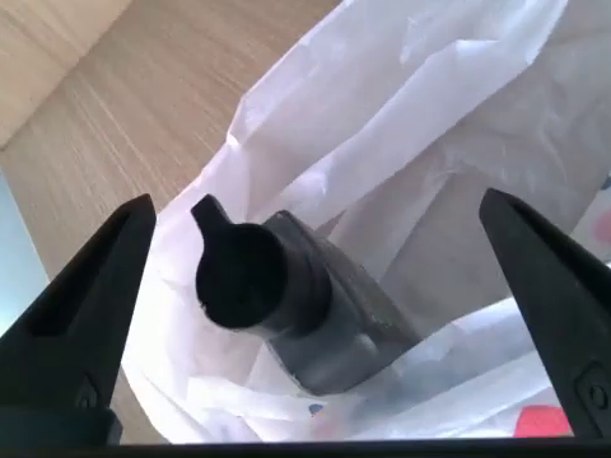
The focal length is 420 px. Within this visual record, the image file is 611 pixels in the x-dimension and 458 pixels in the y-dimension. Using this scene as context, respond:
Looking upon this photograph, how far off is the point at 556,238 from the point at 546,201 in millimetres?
132

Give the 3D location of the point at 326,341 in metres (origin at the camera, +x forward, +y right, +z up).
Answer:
(0.127, 0.007, -0.034)

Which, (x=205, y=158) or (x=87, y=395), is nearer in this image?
(x=87, y=395)

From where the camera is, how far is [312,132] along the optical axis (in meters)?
0.255

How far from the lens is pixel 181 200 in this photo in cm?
23.8

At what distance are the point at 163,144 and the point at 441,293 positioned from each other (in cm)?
24.6

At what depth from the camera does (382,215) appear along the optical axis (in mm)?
238

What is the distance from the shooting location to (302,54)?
25.7 cm

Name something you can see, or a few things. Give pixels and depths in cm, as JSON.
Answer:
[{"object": "bag", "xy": [486, 140], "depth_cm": 23.0}, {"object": "bottle", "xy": [295, 299], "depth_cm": 10.8}]

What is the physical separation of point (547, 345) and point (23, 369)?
0.339 ft

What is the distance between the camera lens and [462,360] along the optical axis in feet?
0.494

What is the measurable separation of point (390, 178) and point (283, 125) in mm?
75

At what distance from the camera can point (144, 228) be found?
0.112 meters

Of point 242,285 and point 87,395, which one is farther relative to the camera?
point 242,285

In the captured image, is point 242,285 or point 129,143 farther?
point 129,143

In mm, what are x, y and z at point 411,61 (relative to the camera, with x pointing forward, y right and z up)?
(244, 62, 98)

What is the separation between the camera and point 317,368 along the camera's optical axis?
0.129 metres

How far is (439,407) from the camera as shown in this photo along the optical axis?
0.147 m
